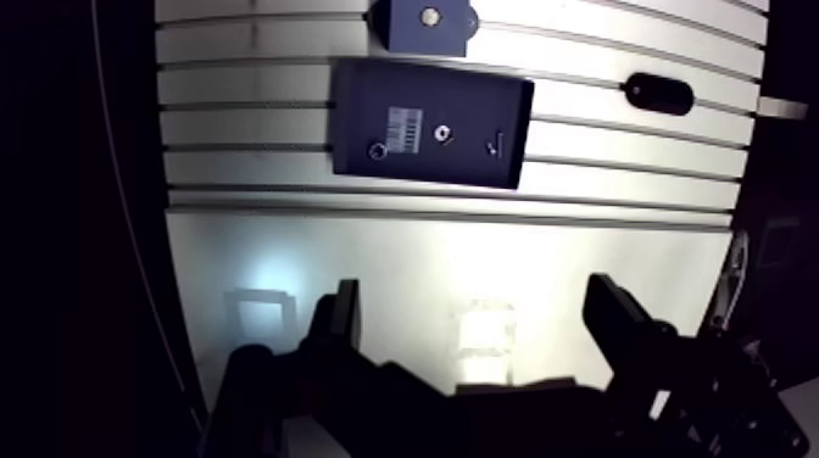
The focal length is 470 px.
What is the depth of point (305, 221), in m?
0.55
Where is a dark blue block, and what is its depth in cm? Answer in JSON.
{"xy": [405, 102], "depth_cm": 49.8}
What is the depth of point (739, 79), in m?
0.48
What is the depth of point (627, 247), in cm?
57.2
